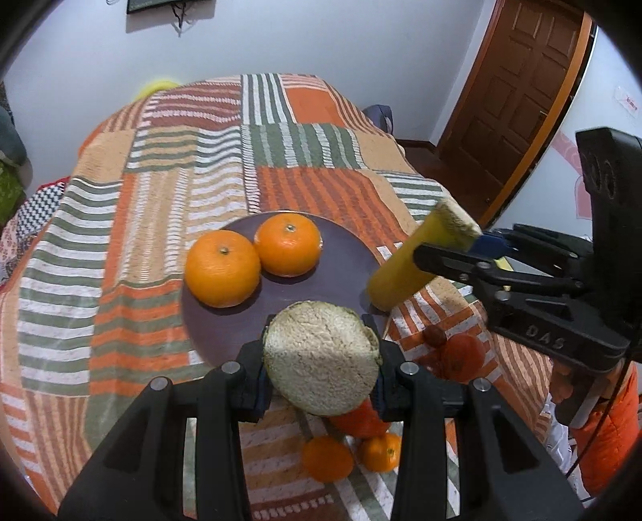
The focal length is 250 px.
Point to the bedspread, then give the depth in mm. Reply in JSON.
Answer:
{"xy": [180, 160], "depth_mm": 310}

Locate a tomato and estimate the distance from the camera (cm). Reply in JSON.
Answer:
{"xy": [461, 356], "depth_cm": 18.3}

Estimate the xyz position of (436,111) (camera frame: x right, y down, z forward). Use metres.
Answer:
(0.978, -1.262, 1.672)

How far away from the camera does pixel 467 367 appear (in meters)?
0.177

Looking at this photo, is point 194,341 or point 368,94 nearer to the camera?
point 194,341

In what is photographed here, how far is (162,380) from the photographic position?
0.201 ft

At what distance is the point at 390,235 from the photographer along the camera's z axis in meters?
0.299

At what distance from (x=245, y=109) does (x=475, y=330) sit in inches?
20.99

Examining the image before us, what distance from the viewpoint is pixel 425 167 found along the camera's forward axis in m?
1.753

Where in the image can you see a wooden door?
(517,92)

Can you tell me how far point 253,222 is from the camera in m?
0.258

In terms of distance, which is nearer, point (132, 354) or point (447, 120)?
point (132, 354)

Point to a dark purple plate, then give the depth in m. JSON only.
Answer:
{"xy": [341, 256], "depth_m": 0.257}

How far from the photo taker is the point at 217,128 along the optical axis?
368 millimetres

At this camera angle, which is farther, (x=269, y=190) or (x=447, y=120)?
(x=447, y=120)

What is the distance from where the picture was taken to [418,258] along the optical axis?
14.4cm

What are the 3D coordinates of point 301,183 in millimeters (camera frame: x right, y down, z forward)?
(-29, -108, 341)

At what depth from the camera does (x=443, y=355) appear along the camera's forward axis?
7.68 inches

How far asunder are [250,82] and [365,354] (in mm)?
617

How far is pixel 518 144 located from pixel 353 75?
125.3 cm

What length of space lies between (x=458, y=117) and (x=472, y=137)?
0.715ft
